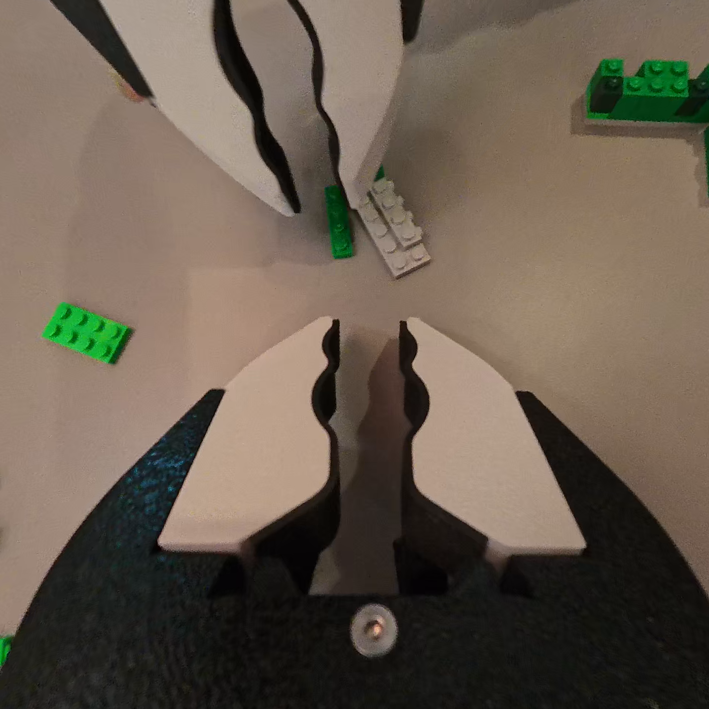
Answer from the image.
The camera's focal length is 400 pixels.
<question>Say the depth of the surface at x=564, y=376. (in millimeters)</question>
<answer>Maybe 145 millimeters.</answer>
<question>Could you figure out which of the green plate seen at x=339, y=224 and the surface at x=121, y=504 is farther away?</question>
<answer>I think the green plate seen at x=339, y=224.</answer>
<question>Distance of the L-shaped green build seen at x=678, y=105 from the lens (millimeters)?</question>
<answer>That's 152 millimeters.</answer>
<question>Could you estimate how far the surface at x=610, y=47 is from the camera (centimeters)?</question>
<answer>The surface at x=610, y=47 sits about 17.5 centimeters away.</answer>
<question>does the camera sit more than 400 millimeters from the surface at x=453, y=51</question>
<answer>nope</answer>
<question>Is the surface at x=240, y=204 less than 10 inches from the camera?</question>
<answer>yep</answer>
